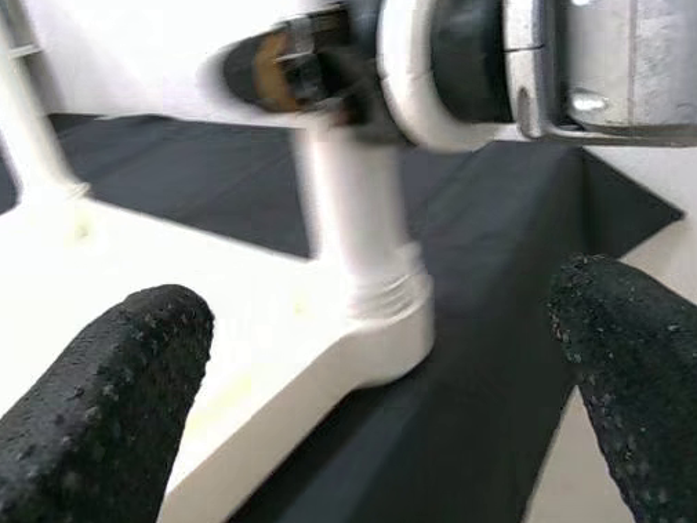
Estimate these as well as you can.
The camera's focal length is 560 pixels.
1. Depth estimate for the surface at (394, 433), please. A rough figure will do.
24 centimetres
2. I want to know how far the surface at (371, 395) is from the surface at (370, 512). A rough figure will do.
6 centimetres
3. What distance separates the surface at (515, 246) from the camera? A rough figure will do.
36 centimetres
4. How far does the camera sit from the surface at (435, 337)? A rough figure will do.
29 centimetres
5. At what distance from the camera does the surface at (371, 395) appear? A rough figure will do.
26 centimetres
6. What's the distance from my viewpoint to the surface at (427, 337)? A rough figure will do.
27 centimetres
7. What's the distance from my viewpoint to the surface at (500, 215)? A rough figure will do.
39 centimetres
